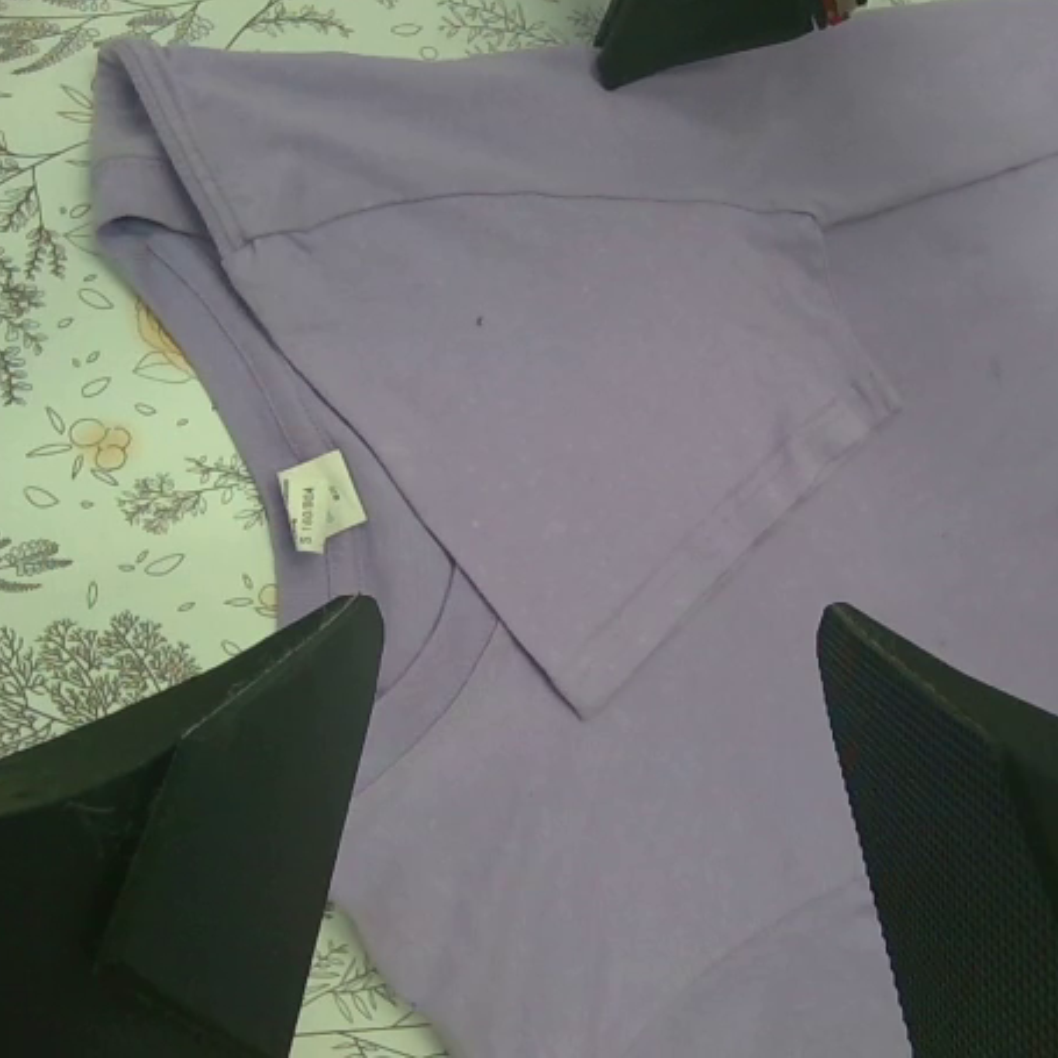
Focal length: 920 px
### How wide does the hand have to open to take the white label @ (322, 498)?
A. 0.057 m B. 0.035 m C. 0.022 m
C

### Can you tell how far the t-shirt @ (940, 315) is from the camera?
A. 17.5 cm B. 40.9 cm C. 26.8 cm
B

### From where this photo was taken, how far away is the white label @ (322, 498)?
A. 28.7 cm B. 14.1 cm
A

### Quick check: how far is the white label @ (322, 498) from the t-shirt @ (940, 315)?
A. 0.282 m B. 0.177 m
A

